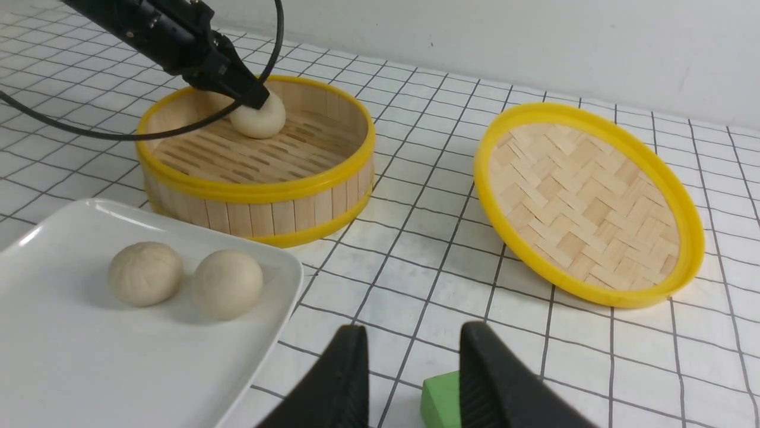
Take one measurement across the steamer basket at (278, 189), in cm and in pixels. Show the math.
Actual size ~ 20.1 cm
Edge pixels: (174, 217), (371, 120)
Size in the image = sqrt((371 - 174)**2 + (217 - 120)**2) = 220 px
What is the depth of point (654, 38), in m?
0.66
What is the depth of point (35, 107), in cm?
64.9
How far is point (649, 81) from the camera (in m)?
0.69
